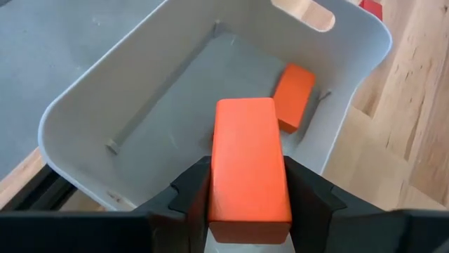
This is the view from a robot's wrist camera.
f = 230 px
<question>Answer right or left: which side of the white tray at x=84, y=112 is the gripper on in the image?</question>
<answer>right</answer>
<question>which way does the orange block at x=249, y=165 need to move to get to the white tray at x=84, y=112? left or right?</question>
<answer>left</answer>
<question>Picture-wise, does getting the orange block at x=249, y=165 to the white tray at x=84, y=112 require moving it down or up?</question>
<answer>up</answer>
